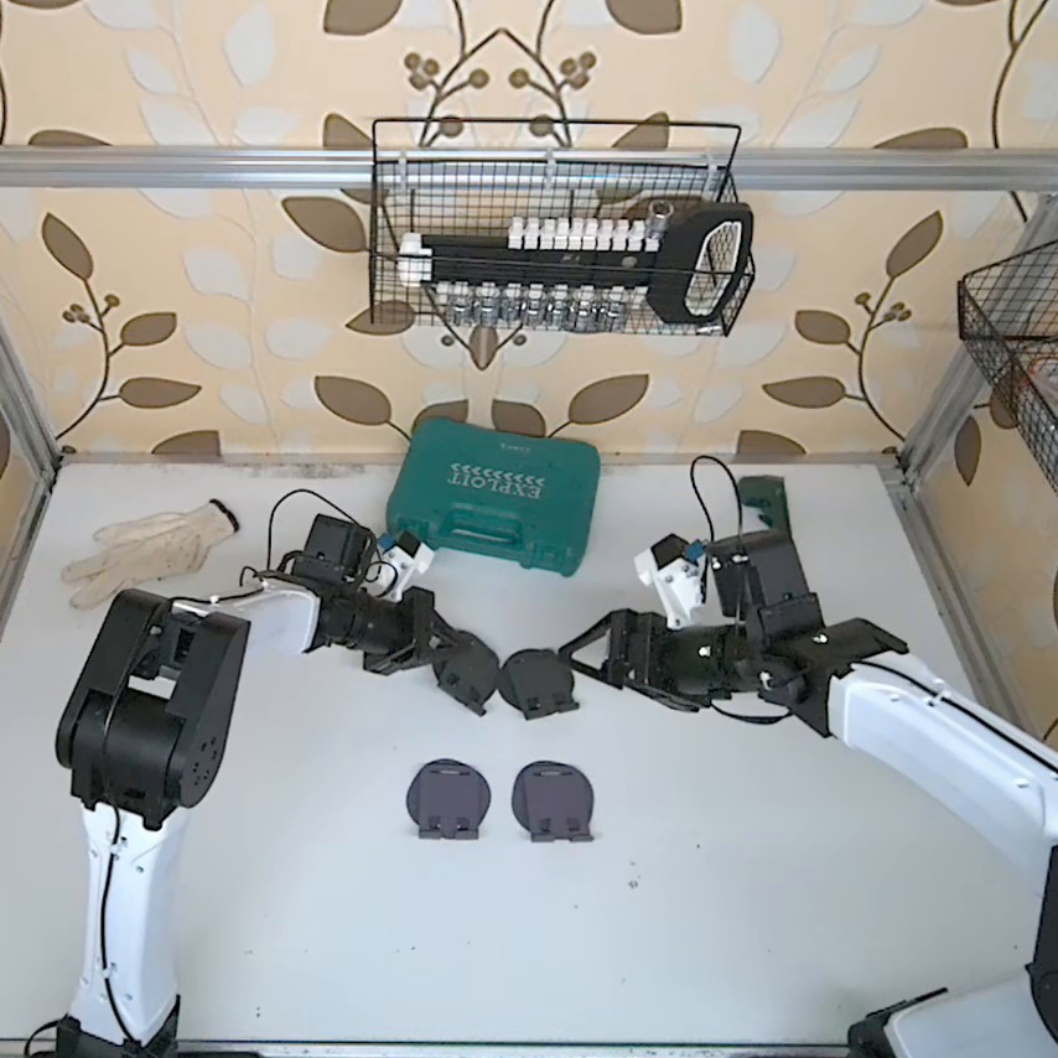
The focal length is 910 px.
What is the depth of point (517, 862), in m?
0.903
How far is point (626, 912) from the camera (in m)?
0.871
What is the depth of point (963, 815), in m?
0.534
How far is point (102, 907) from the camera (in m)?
0.614
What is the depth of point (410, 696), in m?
0.975
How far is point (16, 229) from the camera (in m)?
1.013
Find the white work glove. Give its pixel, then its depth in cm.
(149, 546), 112.9 cm
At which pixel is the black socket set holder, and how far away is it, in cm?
(696, 260), 85.0 cm
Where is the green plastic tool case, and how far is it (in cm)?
(488, 491), 113.2 cm
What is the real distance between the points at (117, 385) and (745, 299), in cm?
76.8
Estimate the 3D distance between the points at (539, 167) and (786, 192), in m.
0.272
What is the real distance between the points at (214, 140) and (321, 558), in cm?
44.4
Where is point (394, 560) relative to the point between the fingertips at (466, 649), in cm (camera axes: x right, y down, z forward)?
-7.8, -9.7, -2.0
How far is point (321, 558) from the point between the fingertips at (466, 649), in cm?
21.4
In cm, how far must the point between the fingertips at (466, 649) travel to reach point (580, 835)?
22.5
